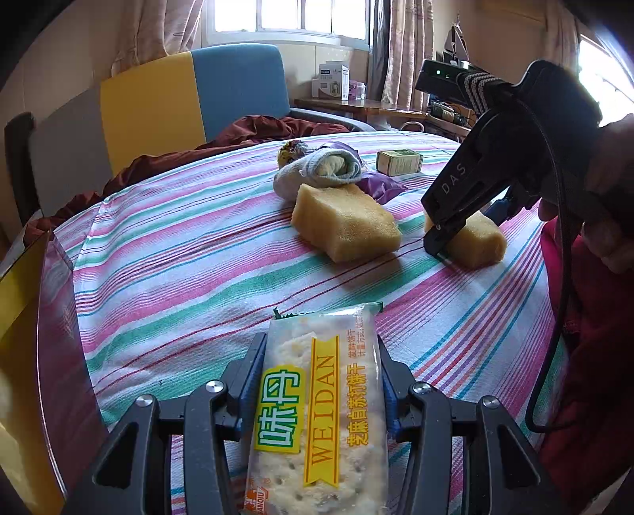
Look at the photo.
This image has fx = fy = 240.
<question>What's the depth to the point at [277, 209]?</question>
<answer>Maybe 9 inches.</answer>
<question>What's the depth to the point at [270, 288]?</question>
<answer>Maybe 6 inches.</answer>
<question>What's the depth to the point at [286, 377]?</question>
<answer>Maybe 4 inches.</answer>
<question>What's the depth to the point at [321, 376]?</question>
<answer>Maybe 3 inches.</answer>
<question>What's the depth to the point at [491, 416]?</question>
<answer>Maybe 2 inches.</answer>
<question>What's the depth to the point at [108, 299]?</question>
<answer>Maybe 6 inches.</answer>
